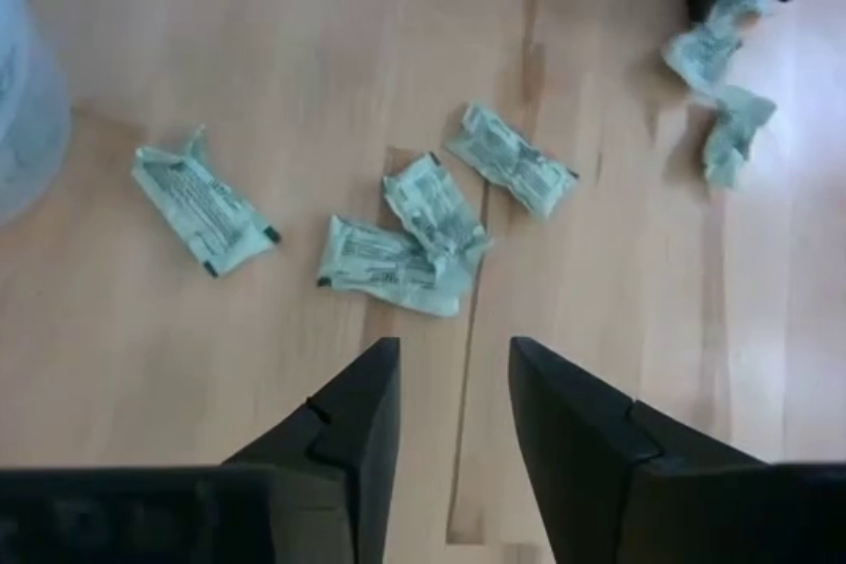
**Question:** Give the true size of the pale green paper sachet seen at (489, 145) along its longest axis. Use inches. Leave out the unit.
**Answer:** 2.0

**Question:** camera to the pale green paper sachet seen at (489, 145) distance pls
Use inches. Leave out the unit.
**Answer:** 8.3

**Question:** How wide must the gripper open to fit around the pale green paper sachet seen at (489, 145)? Use inches. Leave out the unit.
**Answer:** 0.9

